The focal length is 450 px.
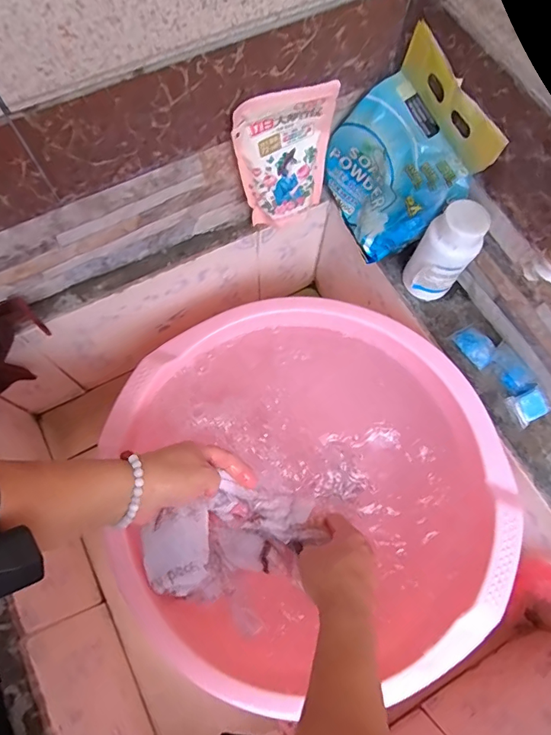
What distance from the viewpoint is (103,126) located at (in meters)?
0.38

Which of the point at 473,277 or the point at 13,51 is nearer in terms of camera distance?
the point at 13,51

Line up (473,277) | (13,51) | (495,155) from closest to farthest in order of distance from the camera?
(13,51) → (495,155) → (473,277)

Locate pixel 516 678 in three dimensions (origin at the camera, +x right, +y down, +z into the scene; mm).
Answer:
(268, 347, 500)

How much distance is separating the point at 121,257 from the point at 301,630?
448mm

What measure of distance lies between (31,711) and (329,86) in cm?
61.3

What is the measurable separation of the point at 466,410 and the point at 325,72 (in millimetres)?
374

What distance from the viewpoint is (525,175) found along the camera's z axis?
0.39 m

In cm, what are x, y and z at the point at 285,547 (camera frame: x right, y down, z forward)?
(1.1, 18.7, 46.7)

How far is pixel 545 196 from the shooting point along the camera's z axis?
38.0 centimetres

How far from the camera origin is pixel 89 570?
1.929 ft

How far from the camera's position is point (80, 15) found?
0.30 m

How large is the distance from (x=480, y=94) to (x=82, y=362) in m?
0.55

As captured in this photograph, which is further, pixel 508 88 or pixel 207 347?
pixel 207 347

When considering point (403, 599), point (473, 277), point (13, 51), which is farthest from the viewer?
point (473, 277)

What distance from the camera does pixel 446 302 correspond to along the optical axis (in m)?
0.53

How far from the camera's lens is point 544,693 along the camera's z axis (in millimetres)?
458

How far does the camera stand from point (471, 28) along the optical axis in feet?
1.22

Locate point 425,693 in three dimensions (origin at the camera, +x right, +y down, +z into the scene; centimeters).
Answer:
(18.7, 40.6, 55.9)

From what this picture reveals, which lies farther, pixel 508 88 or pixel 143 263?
pixel 143 263

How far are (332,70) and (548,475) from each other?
1.515ft

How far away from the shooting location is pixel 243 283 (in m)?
0.66

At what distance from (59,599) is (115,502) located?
222 millimetres
